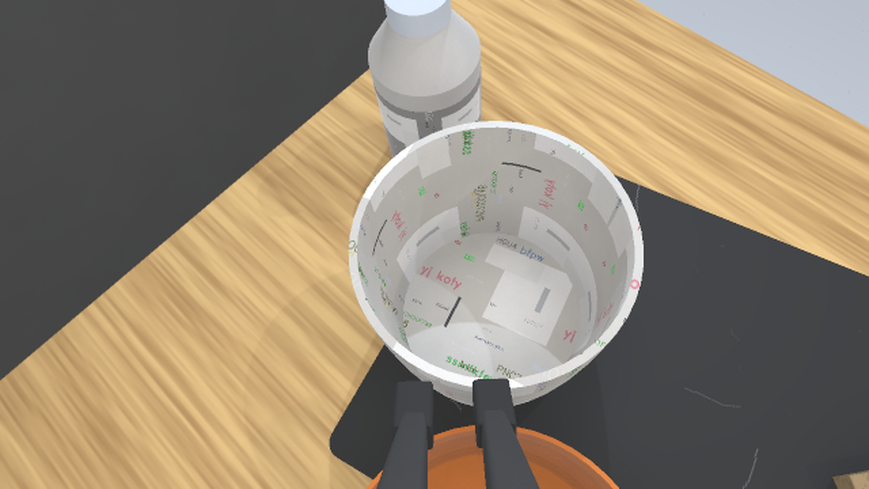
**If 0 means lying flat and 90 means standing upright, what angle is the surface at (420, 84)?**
57°

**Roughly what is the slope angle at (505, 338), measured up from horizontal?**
0°

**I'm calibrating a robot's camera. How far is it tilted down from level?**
65°

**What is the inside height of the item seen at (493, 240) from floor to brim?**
0.09 m

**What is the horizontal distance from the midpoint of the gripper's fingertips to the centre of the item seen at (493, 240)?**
0.07 m

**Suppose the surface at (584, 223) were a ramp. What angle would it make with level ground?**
85°

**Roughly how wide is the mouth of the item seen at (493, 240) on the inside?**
0.11 m

